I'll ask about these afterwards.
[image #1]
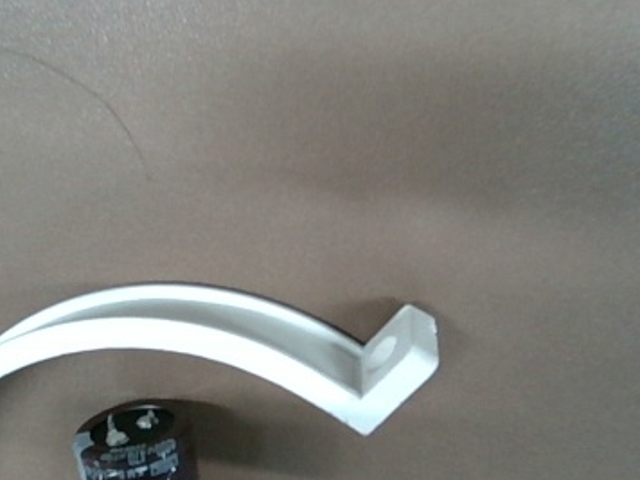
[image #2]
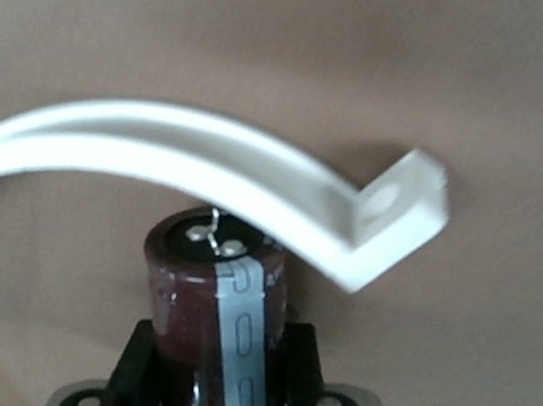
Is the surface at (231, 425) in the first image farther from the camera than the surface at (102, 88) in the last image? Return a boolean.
True
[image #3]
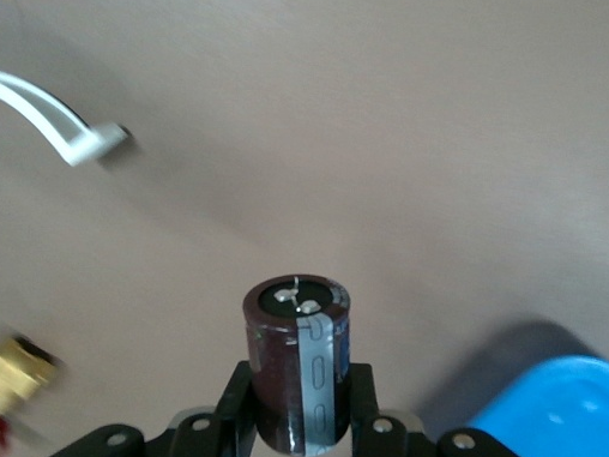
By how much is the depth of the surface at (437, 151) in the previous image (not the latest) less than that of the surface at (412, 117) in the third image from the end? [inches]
1.0 inches.
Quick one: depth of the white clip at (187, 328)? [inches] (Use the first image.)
6.1 inches.
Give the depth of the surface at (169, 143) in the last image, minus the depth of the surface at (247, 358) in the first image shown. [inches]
4.3 inches.
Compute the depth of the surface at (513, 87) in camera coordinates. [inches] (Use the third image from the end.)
6.4 inches.
